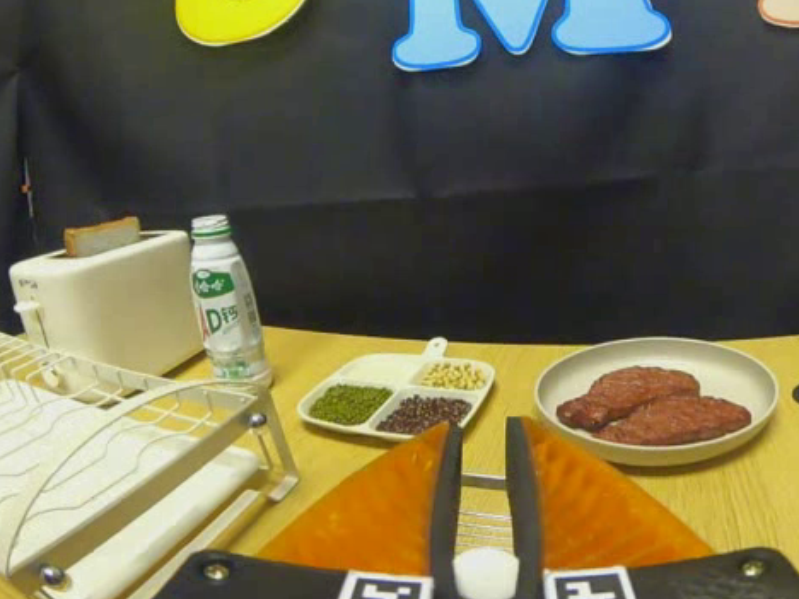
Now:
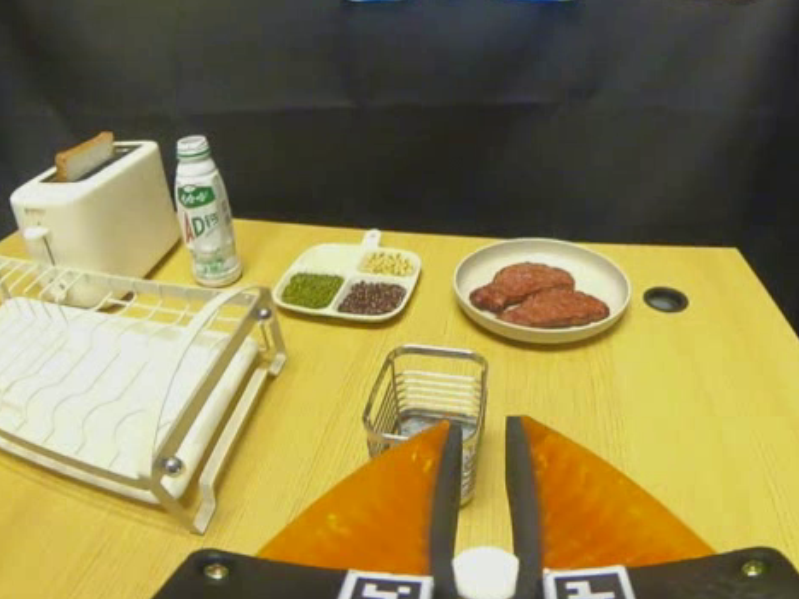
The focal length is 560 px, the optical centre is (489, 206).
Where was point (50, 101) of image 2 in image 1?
[99, 196]
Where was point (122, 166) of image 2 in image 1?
[137, 248]
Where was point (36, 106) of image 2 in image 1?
[86, 202]
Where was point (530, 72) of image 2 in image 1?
[623, 137]
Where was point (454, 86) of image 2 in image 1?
[536, 161]
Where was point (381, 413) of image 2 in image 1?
hidden
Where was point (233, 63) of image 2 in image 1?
[283, 149]
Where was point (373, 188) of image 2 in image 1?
[447, 290]
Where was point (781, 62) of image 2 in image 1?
out of view
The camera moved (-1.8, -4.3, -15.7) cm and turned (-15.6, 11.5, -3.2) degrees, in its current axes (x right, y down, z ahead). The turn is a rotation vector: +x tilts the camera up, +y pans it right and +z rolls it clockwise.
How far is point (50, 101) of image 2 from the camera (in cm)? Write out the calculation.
Match in image 1: (99, 196)
Lens distortion: too large to triangulate
Depth by eye ≈ 76.6 cm
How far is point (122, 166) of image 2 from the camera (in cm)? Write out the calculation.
Match in image 1: (137, 248)
Lens distortion: too large to triangulate
Depth by eye ≈ 56.8 cm
